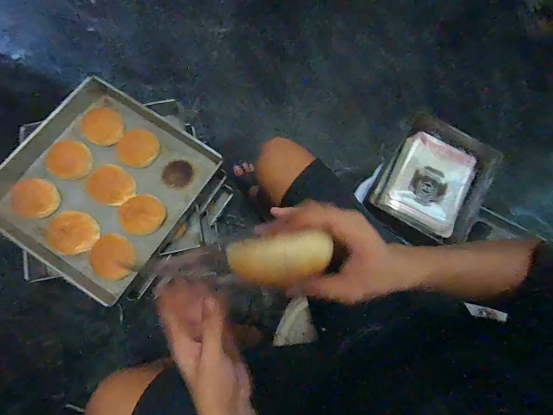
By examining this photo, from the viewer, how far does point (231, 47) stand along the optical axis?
117.4 cm

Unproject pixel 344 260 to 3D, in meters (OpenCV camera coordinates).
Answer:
(0.064, 0.051, 0.278)

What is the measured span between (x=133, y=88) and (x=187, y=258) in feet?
2.712

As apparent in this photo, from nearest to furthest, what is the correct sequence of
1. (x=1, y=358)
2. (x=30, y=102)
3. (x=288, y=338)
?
1. (x=288, y=338)
2. (x=1, y=358)
3. (x=30, y=102)

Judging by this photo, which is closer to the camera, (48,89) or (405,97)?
(405,97)

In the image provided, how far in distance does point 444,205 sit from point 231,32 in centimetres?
102.8

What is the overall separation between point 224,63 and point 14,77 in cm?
79.6

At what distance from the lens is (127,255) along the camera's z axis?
2.240 ft

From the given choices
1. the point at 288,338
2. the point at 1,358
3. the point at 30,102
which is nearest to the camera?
the point at 288,338

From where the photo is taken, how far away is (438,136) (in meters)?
0.713

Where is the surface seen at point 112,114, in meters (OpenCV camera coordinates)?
(-0.422, -0.240, 0.757)

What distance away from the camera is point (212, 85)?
123.9 centimetres

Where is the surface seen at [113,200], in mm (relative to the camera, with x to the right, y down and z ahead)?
(-389, -16, 699)

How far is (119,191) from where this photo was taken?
0.702 m

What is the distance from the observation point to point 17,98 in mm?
1141

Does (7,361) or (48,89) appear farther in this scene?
(48,89)

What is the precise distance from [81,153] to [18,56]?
716 mm

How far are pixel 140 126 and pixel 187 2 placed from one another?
40.65 inches

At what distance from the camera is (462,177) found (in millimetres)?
684

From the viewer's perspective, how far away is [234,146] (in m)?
1.228

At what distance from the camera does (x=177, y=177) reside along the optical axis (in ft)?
2.411

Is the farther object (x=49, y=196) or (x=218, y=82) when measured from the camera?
(x=218, y=82)

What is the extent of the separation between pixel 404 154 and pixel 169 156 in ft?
1.989
